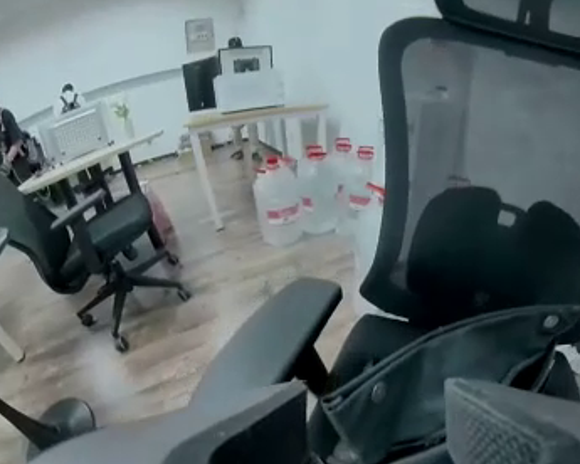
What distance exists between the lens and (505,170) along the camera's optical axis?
1.050 ft

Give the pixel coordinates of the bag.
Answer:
(429, 379)

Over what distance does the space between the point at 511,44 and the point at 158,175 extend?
4.708 metres

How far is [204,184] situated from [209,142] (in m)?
3.744

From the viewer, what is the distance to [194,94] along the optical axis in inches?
104.62

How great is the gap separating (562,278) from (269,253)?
5.329 ft

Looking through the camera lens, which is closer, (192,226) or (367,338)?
(367,338)

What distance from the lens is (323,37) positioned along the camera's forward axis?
195.9cm

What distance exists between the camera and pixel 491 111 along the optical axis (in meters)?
0.316

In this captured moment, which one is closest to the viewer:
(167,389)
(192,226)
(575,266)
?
(575,266)

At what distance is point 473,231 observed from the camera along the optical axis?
365 millimetres

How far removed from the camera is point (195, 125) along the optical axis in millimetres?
1730

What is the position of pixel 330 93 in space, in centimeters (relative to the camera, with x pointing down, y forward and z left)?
(-121.9, 209.7, -29.2)

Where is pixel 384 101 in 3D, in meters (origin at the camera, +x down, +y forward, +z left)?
(-0.232, 0.398, -0.150)

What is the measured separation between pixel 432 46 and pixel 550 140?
0.262m

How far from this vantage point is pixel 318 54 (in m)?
2.109

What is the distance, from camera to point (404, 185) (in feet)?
1.337

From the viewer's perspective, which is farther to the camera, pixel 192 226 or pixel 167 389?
pixel 192 226
